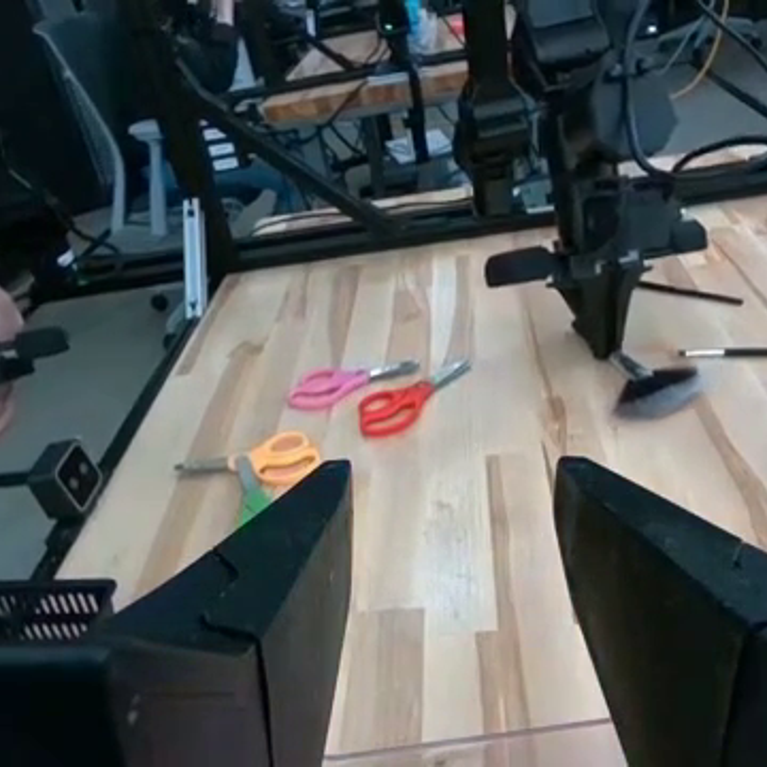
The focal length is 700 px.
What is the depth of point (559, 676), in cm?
37.3
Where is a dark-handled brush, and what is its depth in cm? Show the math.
Location: (663, 390)
Endpoints: (625, 385), (699, 385)
Size in pixels = 699 - 625 = 74 px
True size ≈ 5.7 cm
Depth = focal length · true size / size in pixels = 700 · 5.7 / 74 = 53.9 cm
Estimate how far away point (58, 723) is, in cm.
3.6
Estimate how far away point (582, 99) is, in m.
0.498
